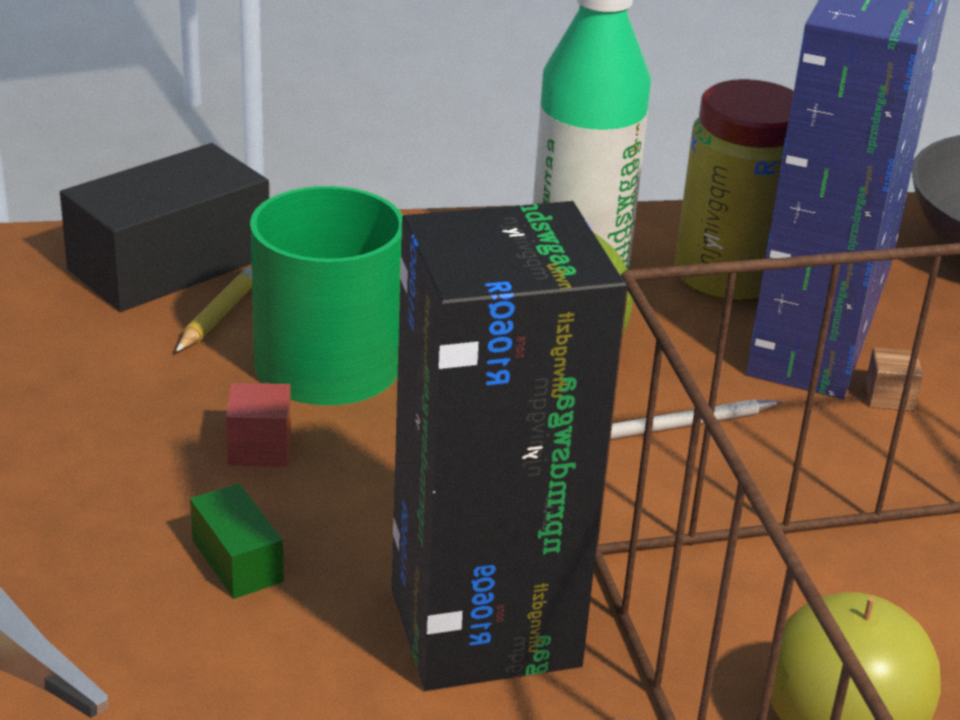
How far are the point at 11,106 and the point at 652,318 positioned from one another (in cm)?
235.7

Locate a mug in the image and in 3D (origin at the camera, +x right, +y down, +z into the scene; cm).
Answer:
(326, 302), at (-7.7, -2.9, 84.9)

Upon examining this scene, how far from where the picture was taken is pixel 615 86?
0.91 metres

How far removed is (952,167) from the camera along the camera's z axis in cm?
108.0

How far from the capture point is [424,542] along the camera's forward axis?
68.3cm

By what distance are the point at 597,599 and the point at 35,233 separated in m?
0.44

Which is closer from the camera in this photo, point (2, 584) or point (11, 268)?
point (2, 584)

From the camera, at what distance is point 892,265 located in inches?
40.73

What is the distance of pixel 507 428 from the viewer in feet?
2.13

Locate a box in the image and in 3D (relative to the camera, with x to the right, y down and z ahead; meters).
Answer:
[843, 181], at (0.181, -0.089, 0.847)

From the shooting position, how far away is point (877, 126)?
2.708 feet

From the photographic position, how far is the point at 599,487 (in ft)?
2.22

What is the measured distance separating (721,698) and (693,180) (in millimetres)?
344

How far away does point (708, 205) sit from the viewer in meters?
0.96

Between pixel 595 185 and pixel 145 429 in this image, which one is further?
pixel 595 185

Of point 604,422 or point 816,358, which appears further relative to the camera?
point 816,358

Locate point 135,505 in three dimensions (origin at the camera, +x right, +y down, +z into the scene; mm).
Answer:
(-164, 69, 809)

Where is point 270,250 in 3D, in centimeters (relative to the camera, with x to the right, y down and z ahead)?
(-10.4, -5.4, 84.4)

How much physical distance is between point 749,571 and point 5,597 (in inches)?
14.14
